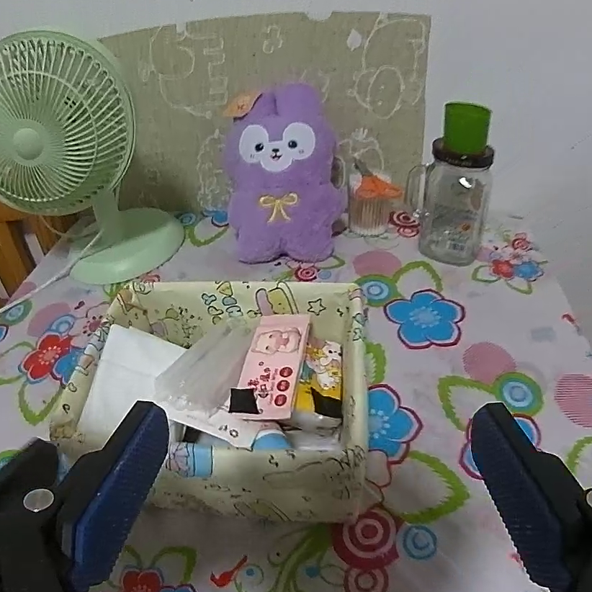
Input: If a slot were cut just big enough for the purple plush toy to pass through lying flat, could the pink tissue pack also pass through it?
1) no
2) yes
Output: 2
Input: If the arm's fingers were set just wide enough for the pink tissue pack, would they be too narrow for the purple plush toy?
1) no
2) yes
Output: 2
